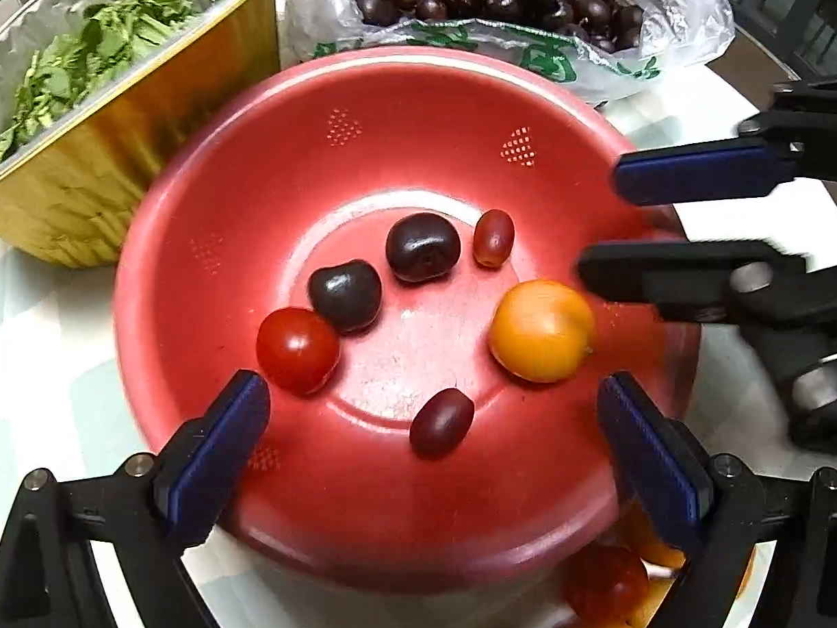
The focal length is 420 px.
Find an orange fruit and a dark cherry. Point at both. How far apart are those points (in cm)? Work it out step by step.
Orange fruit: pixel (541, 327), depth: about 13.6 cm
Dark cherry: pixel (343, 293), depth: about 15.1 cm
Offset across the image: about 6.9 cm
Depth offset = 15.1 - 13.6 = 1.5 cm
Straight-line distance = sqrt(offset across the image^2 + depth offset^2) = sqrt(6.9^2 + 1.5^2) = 7.1 cm
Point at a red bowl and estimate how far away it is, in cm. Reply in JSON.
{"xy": [306, 170], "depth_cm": 17.7}
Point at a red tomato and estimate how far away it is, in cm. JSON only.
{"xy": [298, 343], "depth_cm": 13.6}
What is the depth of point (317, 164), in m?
0.179
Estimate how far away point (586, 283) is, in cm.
11.2
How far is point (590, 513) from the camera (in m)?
0.090
